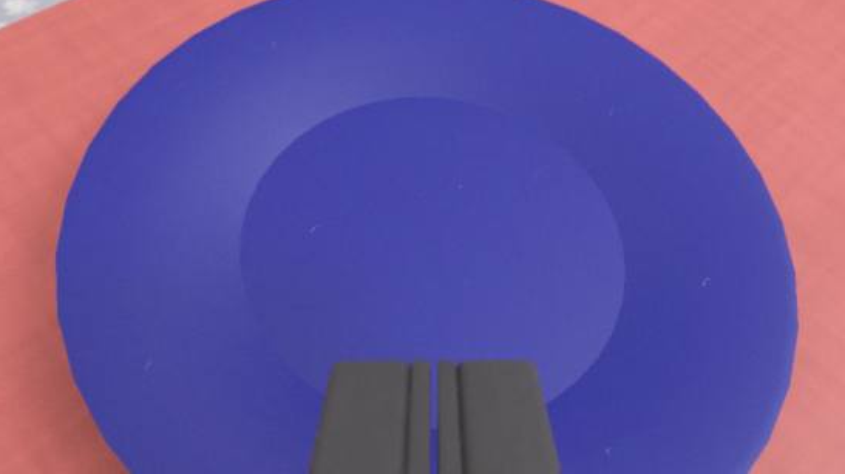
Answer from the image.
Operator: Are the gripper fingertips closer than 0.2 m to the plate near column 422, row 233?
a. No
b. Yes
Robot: b
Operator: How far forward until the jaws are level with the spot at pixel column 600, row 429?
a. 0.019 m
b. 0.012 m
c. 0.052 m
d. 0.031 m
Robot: c
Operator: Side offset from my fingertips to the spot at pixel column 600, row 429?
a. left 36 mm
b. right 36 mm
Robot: b
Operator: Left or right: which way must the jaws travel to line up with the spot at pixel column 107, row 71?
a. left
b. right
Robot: a
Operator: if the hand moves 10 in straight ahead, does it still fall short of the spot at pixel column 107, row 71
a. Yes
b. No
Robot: b
